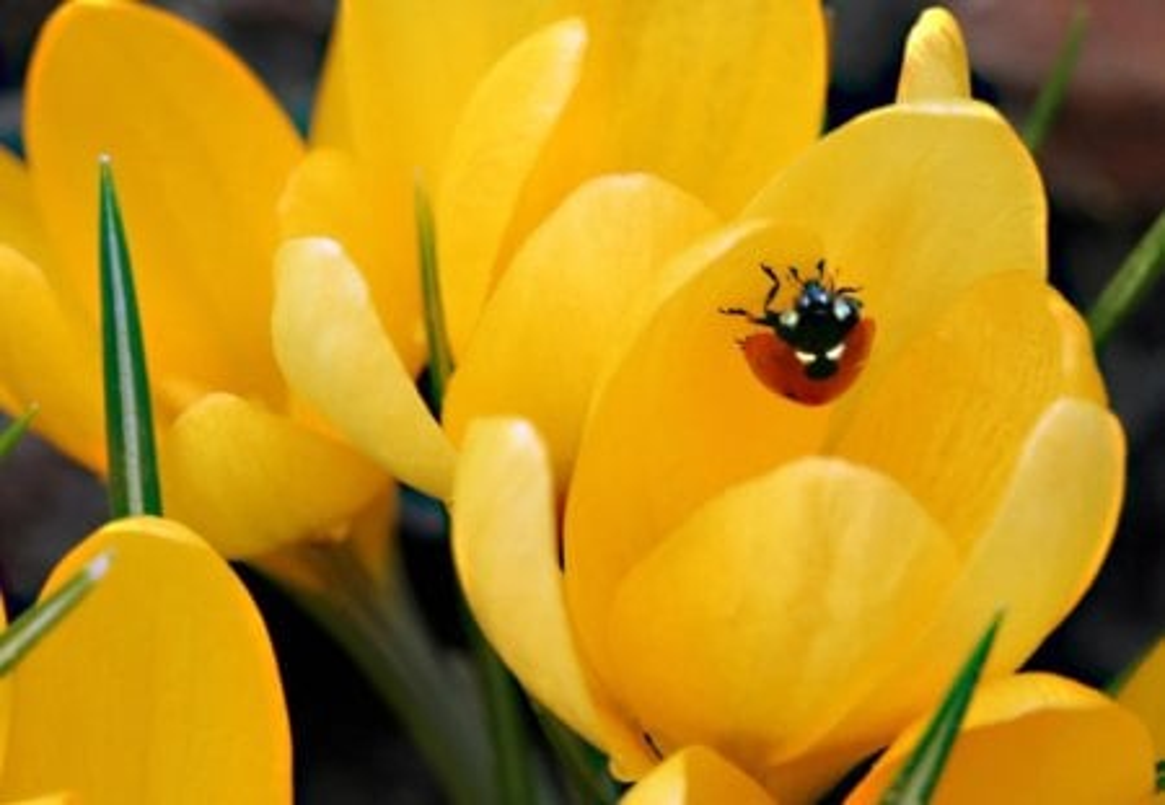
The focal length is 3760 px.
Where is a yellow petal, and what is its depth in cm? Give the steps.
Location: (679, 420)
Edge pixels: (581, 638), (777, 229)
Size in the image = √((777 - 581)² + (638 - 229)²) = 454 px
Real size ≈ 2.0 cm
Depth = focal length · real size / size in the image = 3760 · 2.0 / 454 = 16.6 cm
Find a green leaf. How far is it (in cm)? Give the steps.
Location: (125, 371)
Edge pixels: (104, 159), (135, 513)
Size in the image = √((135 - 104)² + (513 - 159)²) = 355 px
Real size ≈ 1.7 cm
Depth = focal length · real size / size in the image = 3760 · 1.7 / 355 = 18.0 cm
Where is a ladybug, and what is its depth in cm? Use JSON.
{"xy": [809, 337], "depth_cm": 16.4}
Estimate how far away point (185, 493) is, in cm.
18.0
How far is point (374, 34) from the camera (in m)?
0.193
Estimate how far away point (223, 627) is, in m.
0.163
